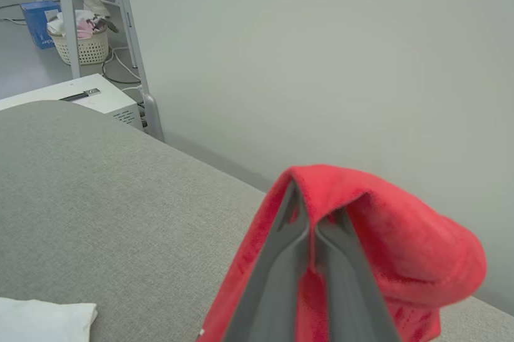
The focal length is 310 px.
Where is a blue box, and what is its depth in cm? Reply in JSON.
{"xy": [39, 11], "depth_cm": 142.3}
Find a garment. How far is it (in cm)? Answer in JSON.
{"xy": [19, 339], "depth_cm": 27.0}
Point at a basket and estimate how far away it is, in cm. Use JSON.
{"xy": [92, 45], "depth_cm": 135.2}
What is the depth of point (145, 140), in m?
0.545
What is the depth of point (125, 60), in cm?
148.5
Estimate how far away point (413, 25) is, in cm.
39.6
